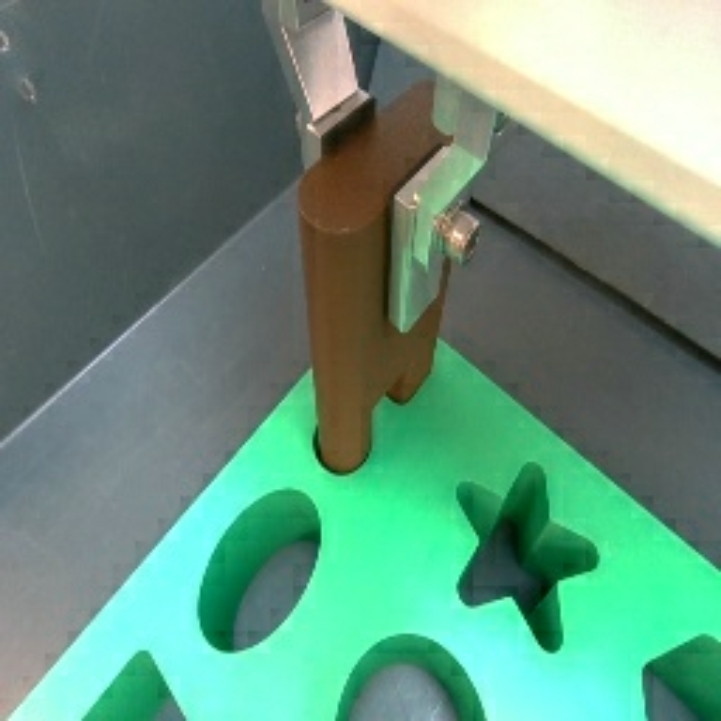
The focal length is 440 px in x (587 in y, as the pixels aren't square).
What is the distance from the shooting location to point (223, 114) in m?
0.307

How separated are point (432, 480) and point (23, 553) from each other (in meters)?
0.222

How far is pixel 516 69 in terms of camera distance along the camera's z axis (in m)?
0.070

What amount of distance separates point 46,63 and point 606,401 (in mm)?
342

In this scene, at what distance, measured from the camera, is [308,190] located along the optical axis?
11.5 cm

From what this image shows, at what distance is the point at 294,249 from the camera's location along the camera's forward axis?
33.0 centimetres

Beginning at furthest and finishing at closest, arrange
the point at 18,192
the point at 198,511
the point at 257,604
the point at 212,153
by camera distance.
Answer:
the point at 212,153, the point at 18,192, the point at 257,604, the point at 198,511

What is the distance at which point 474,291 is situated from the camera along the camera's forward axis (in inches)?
11.84

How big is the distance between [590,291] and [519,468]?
0.155m

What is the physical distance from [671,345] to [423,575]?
0.688 ft

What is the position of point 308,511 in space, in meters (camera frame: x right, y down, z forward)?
(-0.020, 0.052, 0.201)

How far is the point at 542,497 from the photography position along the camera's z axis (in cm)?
18.9

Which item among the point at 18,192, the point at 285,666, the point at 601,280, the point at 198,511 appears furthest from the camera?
the point at 601,280

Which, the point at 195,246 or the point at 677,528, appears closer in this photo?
the point at 677,528

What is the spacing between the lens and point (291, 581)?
8.52 inches

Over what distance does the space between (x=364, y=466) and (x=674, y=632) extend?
0.123 meters

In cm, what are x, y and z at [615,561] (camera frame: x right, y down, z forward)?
(10.2, 5.9, 16.9)

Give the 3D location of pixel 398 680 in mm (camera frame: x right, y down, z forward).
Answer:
(20, 103, 187)

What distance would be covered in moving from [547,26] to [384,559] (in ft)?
0.481

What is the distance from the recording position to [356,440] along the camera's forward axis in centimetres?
17.5

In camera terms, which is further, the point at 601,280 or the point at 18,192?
the point at 601,280

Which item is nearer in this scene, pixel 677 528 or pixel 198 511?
pixel 198 511

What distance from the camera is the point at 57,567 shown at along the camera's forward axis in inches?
9.14
